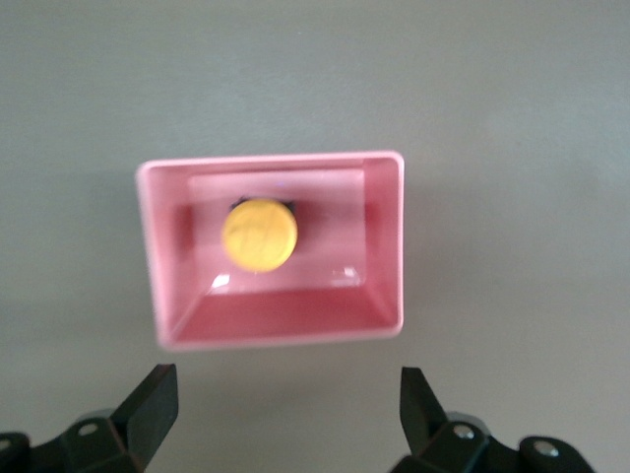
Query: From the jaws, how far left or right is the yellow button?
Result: That's 2.0 cm to the left.
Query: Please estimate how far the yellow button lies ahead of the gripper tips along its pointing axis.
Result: About 5.0 cm.
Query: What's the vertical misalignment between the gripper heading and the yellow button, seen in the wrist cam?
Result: I'd say 5.5 cm up.
